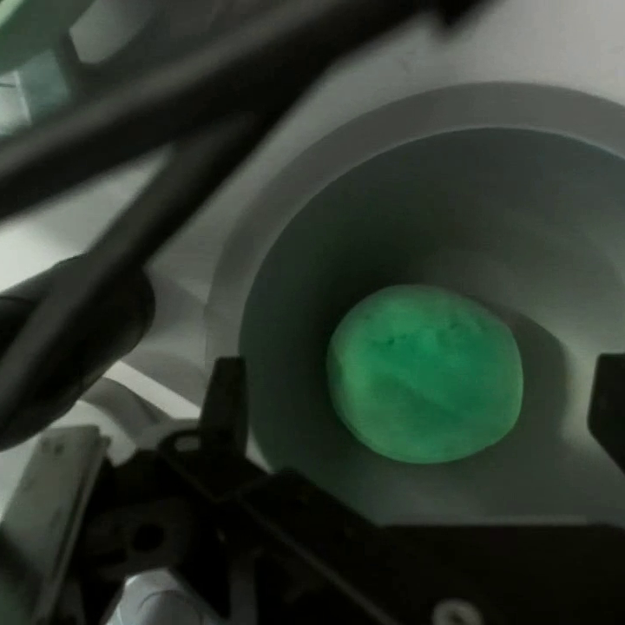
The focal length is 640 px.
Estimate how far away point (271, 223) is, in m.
0.19
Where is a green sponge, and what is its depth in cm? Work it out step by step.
Location: (426, 383)
Endpoints: (327, 374), (522, 374)
Size in the image = 522 − 327 = 195 px
Physical size ≈ 6.1 cm
Depth = focal length × physical size / size in the image = 640 × 6.1 / 195 = 20.0 cm
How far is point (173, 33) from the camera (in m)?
0.16
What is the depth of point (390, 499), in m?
0.22
